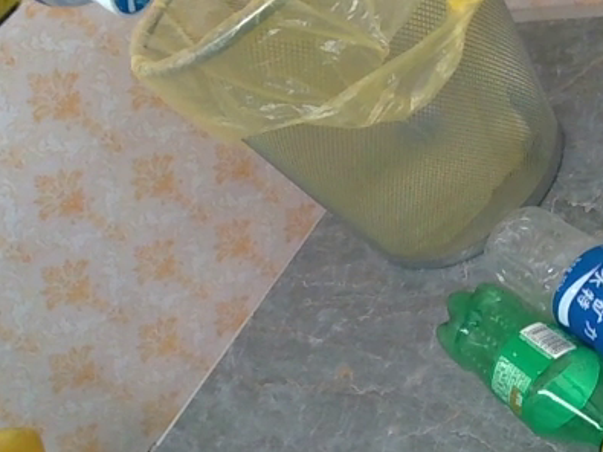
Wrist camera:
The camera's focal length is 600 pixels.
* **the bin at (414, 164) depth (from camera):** 426 millimetres
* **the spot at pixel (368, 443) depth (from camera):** 460 millimetres
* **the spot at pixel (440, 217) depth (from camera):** 472 millimetres
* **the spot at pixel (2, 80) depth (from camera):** 560 millimetres
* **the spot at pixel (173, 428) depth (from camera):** 635 millimetres
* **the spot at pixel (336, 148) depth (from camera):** 413 millimetres
